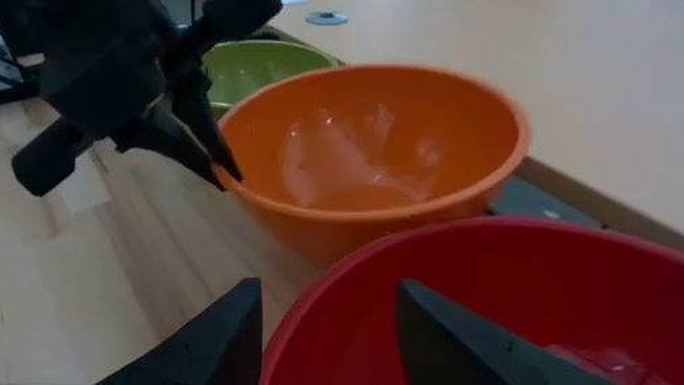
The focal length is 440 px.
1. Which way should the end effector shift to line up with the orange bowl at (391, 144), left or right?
Hmm, right.
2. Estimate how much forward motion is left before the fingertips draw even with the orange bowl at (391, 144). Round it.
0.31 metres.
